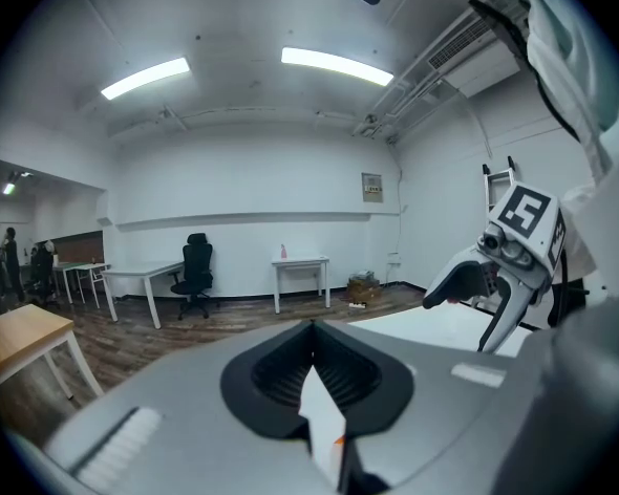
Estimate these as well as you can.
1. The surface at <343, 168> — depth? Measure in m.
2.364 metres
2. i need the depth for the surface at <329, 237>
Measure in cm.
248.2 centimetres
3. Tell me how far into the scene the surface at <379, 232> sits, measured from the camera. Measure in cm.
259.0 centimetres
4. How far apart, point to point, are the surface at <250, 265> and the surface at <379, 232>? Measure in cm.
217.3 centimetres
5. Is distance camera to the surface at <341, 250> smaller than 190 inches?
yes
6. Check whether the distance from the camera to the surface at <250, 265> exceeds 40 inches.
yes
